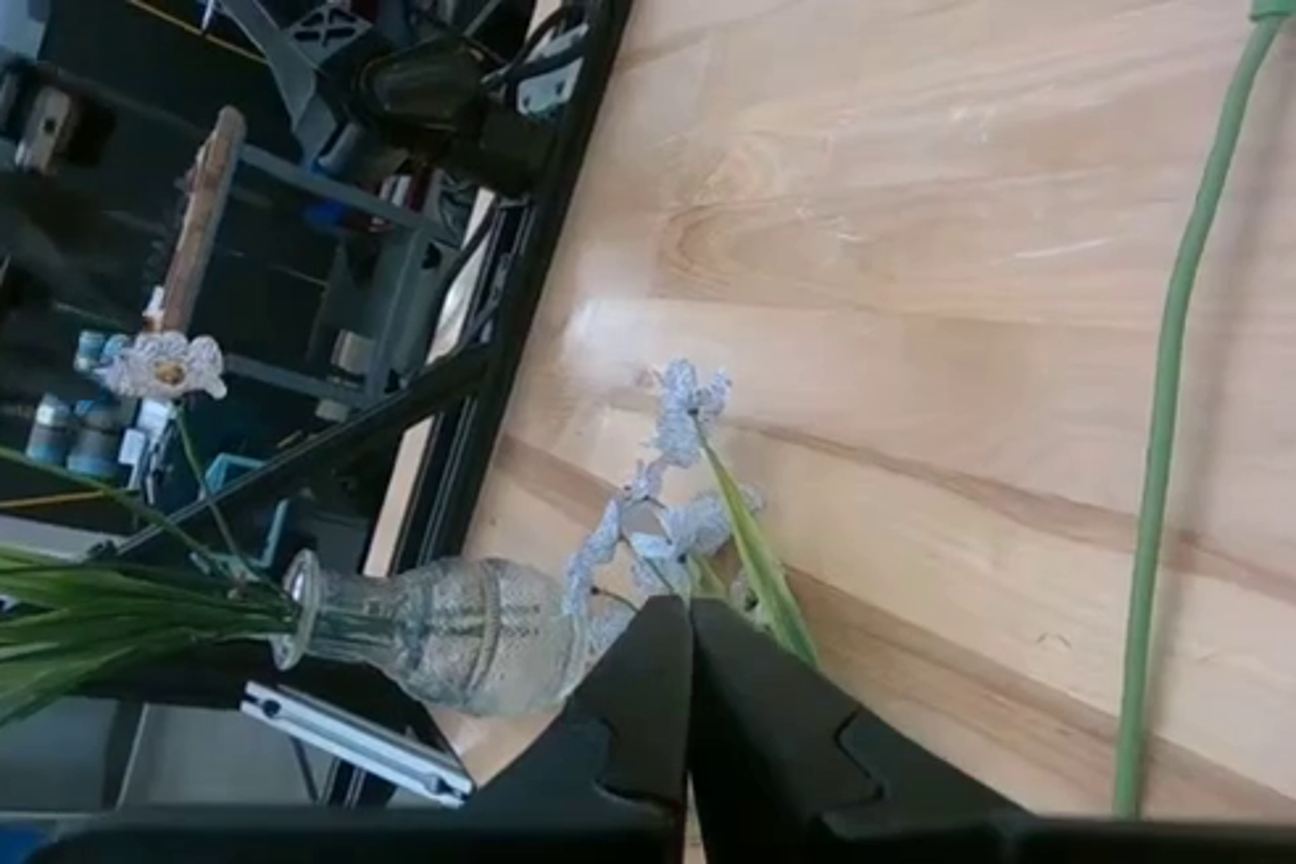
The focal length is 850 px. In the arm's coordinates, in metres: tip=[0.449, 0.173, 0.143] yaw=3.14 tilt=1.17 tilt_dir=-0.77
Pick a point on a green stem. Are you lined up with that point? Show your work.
Green stem: at (1170, 351)
Spot straight below the gripper: (1256, 679)
Gap right in the picture ~ -0.001 m
Gap up in the picture ~ 0.079 m
Picture right, in the arm's axes = (cos(yaw), sin(yaw)) = (cos(3.14), sin(3.14)) = (-1.000, 0.002)
Picture up, in the arm's axes = (-sin(yaw), cos(yaw)) = (-0.002, -1.000)
Move = gap right * picture right + gap up * picture up = -0.001 * (-1.000, 0.002) + 0.079 * (-0.002, -1.000) = (0.001, -0.079) m
New position = tip + move = (0.449, 0.173) + (0.001, -0.079) = (0.450, 0.094) m
Distance to move = sqrt(0.001**2 + (-0.079)**2) = 0.079 m
Lined up (within 0.02 m)? 0.079 >= 0.02, so no
